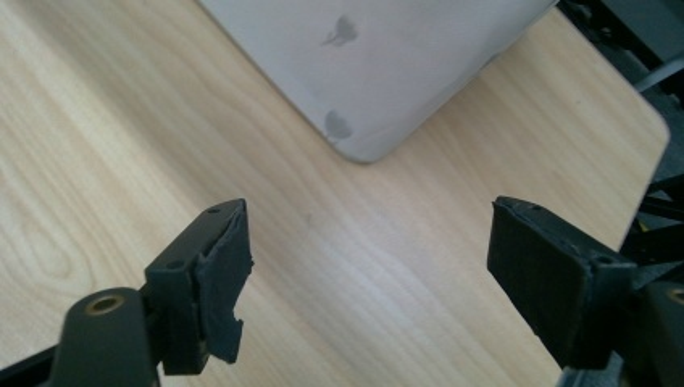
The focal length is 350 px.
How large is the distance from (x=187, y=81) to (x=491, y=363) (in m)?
0.247

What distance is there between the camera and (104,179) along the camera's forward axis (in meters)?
0.173

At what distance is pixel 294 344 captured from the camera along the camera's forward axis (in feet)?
0.582

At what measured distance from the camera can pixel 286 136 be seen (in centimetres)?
21.4

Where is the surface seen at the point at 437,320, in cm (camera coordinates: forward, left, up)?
(20.8, -5.7, -7.5)

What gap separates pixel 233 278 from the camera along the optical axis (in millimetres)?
83

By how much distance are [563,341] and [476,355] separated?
0.522 feet

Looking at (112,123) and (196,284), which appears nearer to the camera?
(196,284)

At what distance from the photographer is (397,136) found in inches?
7.51

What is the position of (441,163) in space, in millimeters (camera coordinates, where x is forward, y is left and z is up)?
(248, -70, 21)

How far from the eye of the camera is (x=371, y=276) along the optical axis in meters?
0.203

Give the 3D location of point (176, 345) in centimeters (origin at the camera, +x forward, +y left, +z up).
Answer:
(6.6, 3.1, -2.9)

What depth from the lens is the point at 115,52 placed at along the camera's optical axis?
0.196 metres

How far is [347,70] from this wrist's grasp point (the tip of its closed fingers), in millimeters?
86

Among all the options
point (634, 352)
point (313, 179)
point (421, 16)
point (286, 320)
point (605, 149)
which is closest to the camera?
point (634, 352)

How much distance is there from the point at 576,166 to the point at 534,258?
27.1cm

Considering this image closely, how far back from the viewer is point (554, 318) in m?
0.072

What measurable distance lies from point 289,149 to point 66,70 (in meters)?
0.123

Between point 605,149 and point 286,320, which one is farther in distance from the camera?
point 605,149

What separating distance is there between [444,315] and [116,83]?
22.9cm

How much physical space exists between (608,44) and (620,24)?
0.126 m

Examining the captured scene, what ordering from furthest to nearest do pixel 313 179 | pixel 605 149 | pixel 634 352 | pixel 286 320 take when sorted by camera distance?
pixel 605 149
pixel 313 179
pixel 286 320
pixel 634 352

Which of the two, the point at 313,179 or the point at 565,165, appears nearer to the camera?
the point at 313,179

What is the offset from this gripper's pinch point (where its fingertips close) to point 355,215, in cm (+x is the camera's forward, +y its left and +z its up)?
(10.0, 0.0, -0.7)

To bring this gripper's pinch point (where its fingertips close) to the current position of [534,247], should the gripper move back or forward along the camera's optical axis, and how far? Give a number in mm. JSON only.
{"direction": "back", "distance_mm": 35}

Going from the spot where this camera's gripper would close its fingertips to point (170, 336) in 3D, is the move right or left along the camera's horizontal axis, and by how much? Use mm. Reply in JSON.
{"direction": "left", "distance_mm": 41}

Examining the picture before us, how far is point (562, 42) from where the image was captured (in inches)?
13.80
